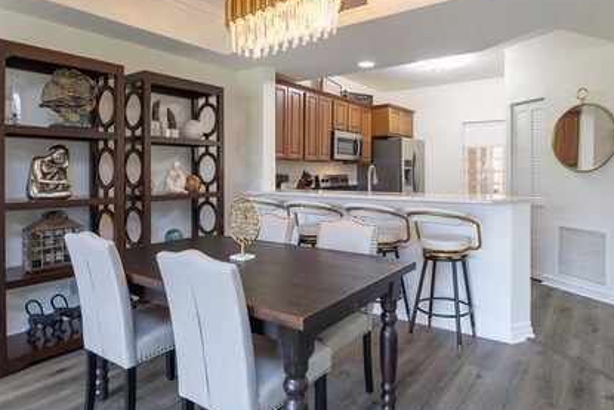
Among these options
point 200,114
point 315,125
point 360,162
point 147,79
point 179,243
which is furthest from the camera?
point 360,162

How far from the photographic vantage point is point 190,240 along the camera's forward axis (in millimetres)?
2875

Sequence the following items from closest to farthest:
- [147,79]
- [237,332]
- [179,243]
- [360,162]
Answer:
1. [237,332]
2. [179,243]
3. [147,79]
4. [360,162]

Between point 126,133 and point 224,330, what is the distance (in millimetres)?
2581

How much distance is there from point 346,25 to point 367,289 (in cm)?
208

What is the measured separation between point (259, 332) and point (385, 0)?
2347 mm

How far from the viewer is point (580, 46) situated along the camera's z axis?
3652 mm

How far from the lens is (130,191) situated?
11.3 feet

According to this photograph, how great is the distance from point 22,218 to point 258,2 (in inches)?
88.5

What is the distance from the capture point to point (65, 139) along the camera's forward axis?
3102mm

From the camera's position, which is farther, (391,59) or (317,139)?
(317,139)

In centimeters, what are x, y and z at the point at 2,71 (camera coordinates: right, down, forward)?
(-179, -80, 249)

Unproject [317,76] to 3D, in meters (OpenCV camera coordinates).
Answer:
(0.14, -1.51, 4.59)

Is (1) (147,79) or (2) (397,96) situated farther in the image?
(2) (397,96)

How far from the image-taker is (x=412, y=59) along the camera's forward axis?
376 centimetres

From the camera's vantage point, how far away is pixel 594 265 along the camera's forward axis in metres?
3.77

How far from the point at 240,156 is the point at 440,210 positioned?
2380mm

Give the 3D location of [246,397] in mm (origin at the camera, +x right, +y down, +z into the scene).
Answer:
(-200, 655, 1461)

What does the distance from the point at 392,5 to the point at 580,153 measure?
251cm

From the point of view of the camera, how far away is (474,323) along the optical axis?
3.04 m

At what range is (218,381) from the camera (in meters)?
1.53

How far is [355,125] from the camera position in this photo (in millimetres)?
6058
